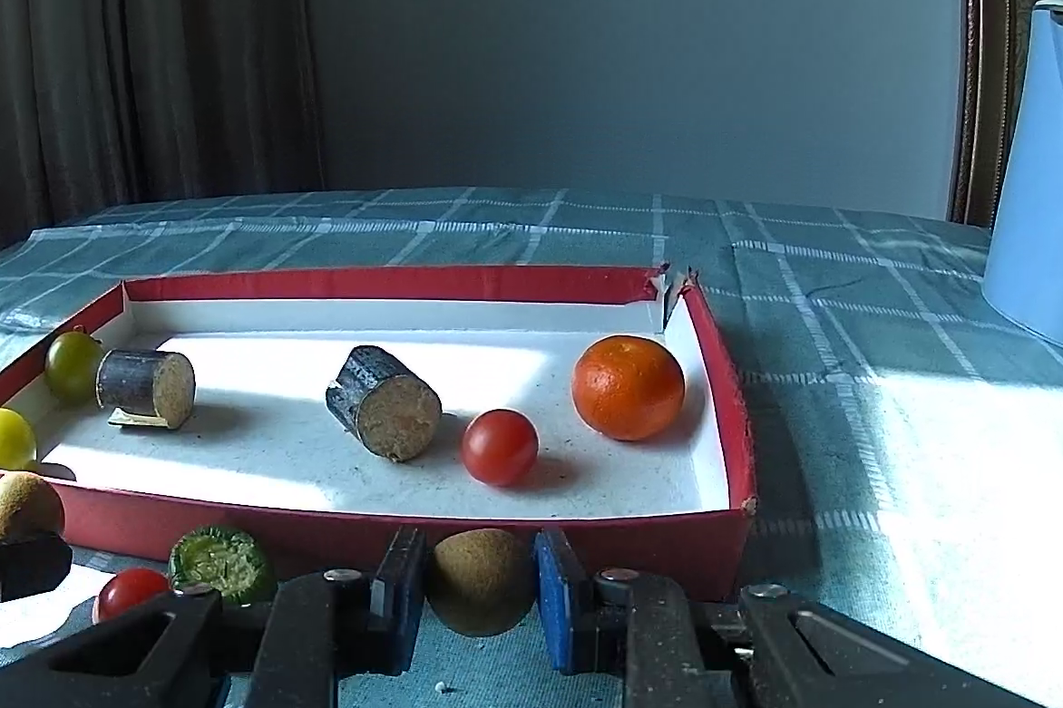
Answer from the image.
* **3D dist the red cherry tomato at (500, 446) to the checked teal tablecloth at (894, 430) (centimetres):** 16.9
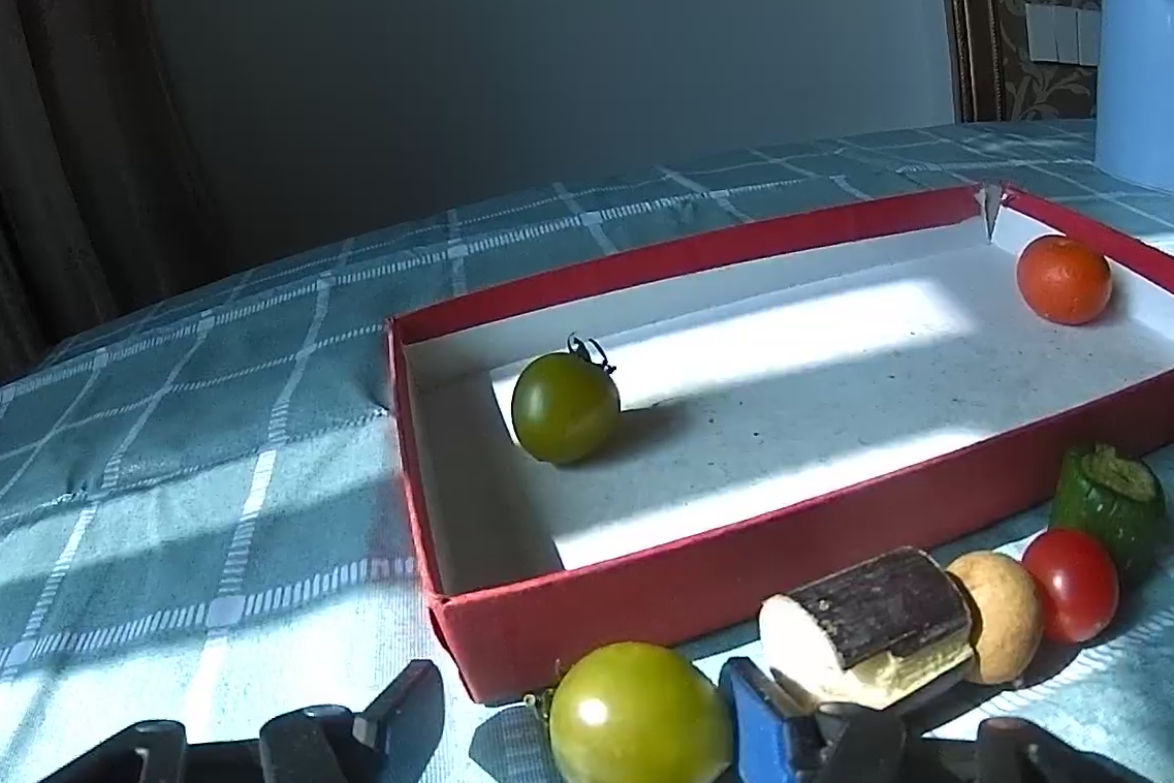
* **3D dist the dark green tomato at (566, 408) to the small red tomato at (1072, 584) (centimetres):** 15.1
